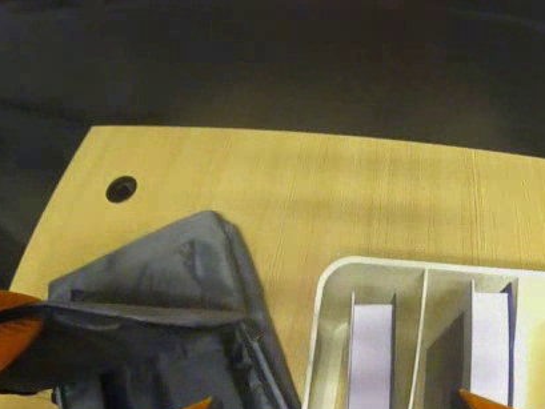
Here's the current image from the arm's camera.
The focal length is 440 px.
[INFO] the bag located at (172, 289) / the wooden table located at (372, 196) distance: 32.4 centimetres
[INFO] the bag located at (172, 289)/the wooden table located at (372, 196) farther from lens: the wooden table
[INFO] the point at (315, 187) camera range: 64.8 centimetres
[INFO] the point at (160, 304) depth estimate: 52.0 centimetres
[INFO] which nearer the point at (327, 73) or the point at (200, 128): the point at (327, 73)
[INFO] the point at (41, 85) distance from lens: 66.2 centimetres
